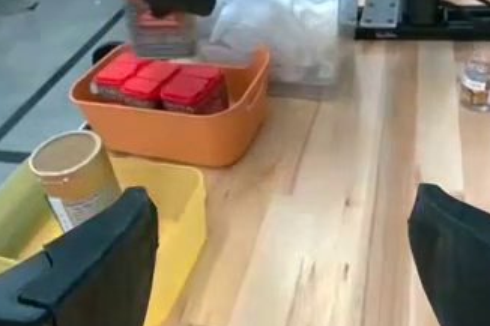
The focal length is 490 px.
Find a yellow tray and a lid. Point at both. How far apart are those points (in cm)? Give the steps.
Yellow tray: pixel (8, 229), depth: about 45.4 cm
Lid: pixel (188, 87), depth: about 50.9 cm
Gap in the image plane: about 21.3 cm
Depth gap = 50.9 - 45.4 = 5.5 cm
Distance = sqrt(gap in the image plane^2 + depth gap^2) = sqrt(21.3^2 + 5.5^2) = 22.0 cm
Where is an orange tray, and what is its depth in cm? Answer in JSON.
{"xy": [205, 140], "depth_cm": 49.9}
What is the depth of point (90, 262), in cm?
7.0
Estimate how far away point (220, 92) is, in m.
0.532
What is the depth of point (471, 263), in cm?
8.1
